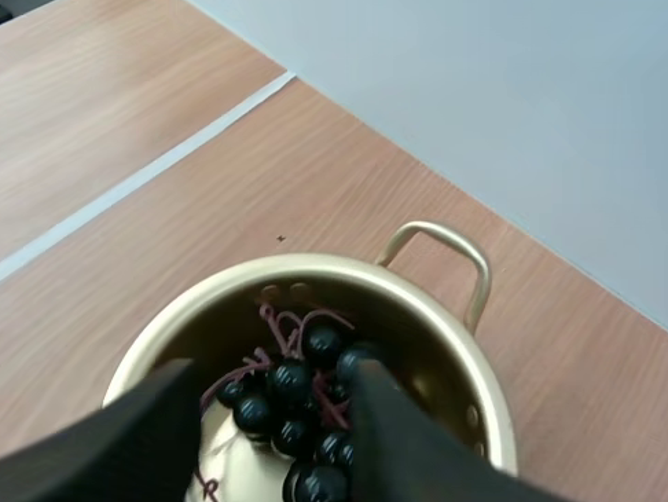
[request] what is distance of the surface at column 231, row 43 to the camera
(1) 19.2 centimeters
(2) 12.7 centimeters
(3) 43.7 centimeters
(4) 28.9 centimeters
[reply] (3) 43.7 centimeters
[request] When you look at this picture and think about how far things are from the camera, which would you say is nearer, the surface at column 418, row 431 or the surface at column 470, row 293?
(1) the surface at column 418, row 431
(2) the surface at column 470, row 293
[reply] (1) the surface at column 418, row 431
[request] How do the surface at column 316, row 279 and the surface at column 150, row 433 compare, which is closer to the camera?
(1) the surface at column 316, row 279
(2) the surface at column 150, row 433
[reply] (2) the surface at column 150, row 433
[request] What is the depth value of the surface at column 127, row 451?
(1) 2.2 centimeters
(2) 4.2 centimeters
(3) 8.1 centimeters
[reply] (3) 8.1 centimeters
